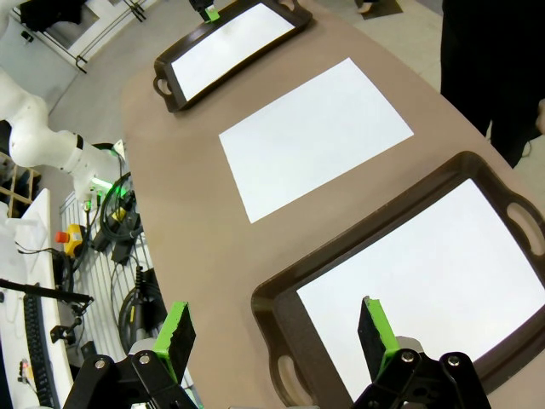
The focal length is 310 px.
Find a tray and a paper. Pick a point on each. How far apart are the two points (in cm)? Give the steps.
Tray: pixel (286, 327), depth ≈ 41.0 cm
Paper: pixel (335, 121), depth ≈ 49.4 cm
Offset in the image plane ≈ 32.5 cm
Depth offset = 49.4 - 41.0 = 8.4 cm
Straight-line distance = √(offset in the image plane² + depth offset²) = √(32.5² + 8.4²) = 33.6 cm
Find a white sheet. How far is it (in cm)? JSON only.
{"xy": [258, 25], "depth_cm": 66.5}
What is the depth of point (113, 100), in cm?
255.8
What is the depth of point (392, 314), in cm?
36.1
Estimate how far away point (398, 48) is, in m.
1.53
